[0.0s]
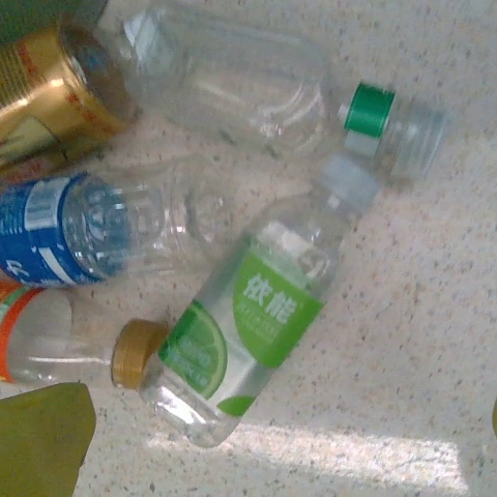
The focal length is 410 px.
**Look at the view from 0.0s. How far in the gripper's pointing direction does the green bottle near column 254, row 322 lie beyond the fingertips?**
approx. 9.0 cm

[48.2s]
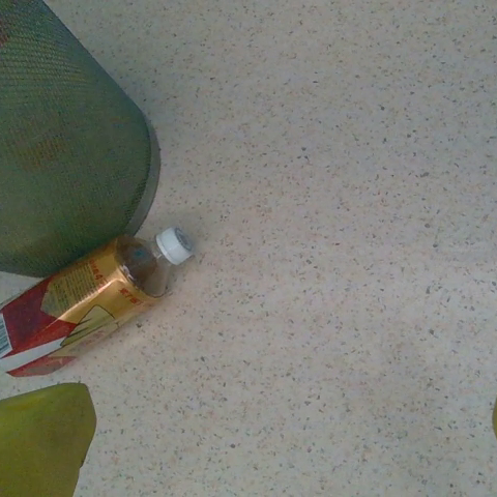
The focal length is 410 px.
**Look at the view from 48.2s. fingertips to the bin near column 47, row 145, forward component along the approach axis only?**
approx. 20.3 cm

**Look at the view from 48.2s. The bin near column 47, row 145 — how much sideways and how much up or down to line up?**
left by 16.2 cm, up by 1.8 cm

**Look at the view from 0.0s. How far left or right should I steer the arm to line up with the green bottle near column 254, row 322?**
left by 1.7 cm

